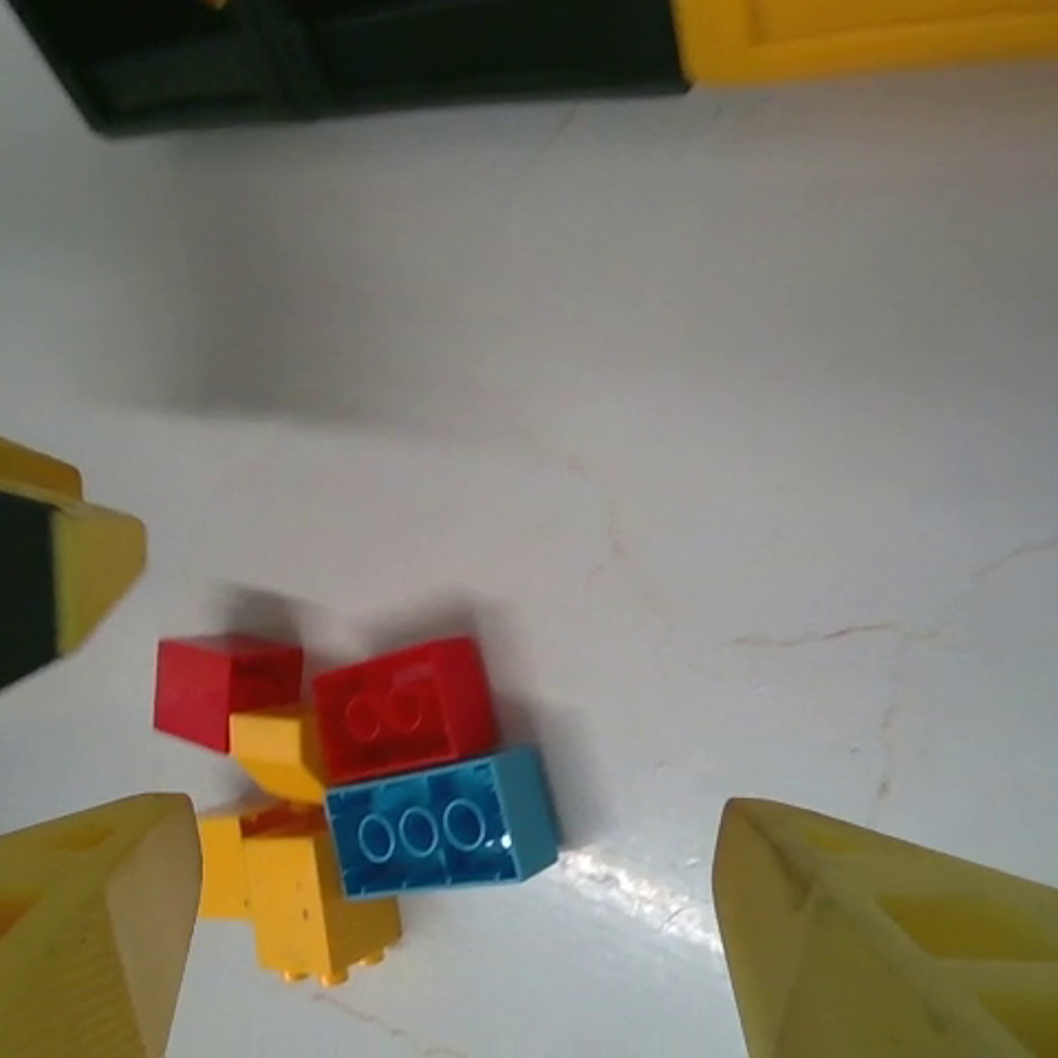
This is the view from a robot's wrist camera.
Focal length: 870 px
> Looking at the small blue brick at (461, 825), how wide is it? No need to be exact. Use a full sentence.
The small blue brick at (461, 825) is roughly 0.03m across.
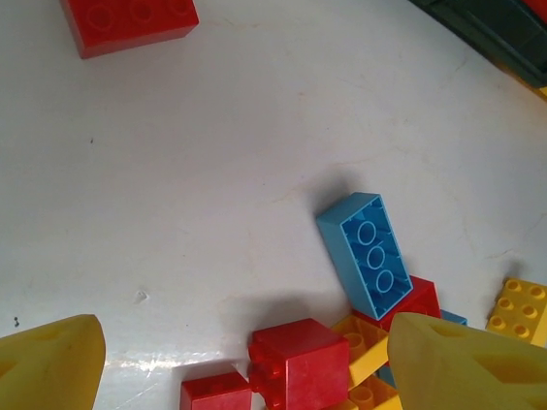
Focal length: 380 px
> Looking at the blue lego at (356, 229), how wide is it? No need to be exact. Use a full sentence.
The blue lego at (356, 229) is roughly 0.04m across.
